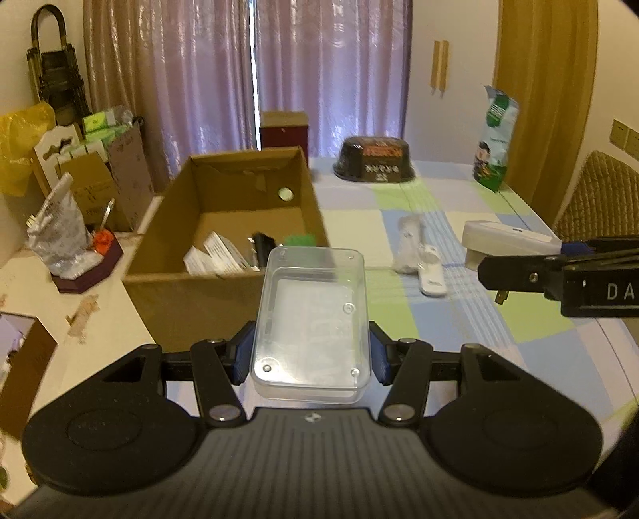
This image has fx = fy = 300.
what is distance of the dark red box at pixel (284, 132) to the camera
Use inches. 23.2
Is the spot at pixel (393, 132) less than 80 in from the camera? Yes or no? yes
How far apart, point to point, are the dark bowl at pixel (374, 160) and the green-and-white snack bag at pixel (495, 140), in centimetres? 33.9
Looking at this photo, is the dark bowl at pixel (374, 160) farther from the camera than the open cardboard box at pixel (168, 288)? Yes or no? yes
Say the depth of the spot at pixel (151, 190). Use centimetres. 132.0
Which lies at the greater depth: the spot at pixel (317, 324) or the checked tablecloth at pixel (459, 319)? checked tablecloth at pixel (459, 319)
